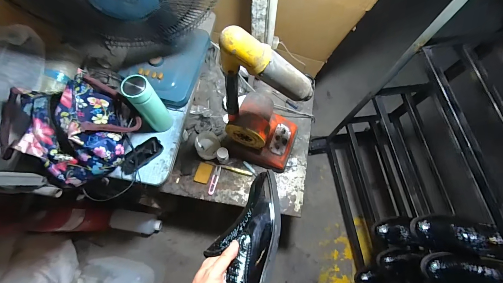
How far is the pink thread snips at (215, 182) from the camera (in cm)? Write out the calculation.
Opposite edges: (218, 165), (209, 195)
Physical size ≈ 11.2 cm
Size in pixels = √((218 - 209)² + (195 - 165)²) = 31 px
Focal length ≈ 240 px
Depth = focal length × physical size / size in pixels = 240 × 11.2 / 31 = 86.7 cm
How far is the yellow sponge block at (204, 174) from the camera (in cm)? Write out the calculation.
Opposite edges: (207, 163), (199, 183)
Physical size ≈ 7.8 cm
Size in pixels = √((207 - 199)² + (183 - 163)²) = 22 px
Depth = focal length × physical size / size in pixels = 240 × 7.8 / 22 = 85.1 cm
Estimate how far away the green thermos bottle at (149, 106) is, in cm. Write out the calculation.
Opposite edges: (126, 77), (170, 128)
Physical size ≈ 17.9 cm
Size in pixels = √((170 - 126)² + (128 - 77)²) = 67 px
Depth = focal length × physical size / size in pixels = 240 × 17.9 / 67 = 64.1 cm
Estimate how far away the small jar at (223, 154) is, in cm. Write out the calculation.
Opposite edges: (222, 147), (222, 164)
Physical size ≈ 6.2 cm
Size in pixels = 164 - 147 = 17 px
Depth = focal length × physical size / size in pixels = 240 × 6.2 / 17 = 87.5 cm
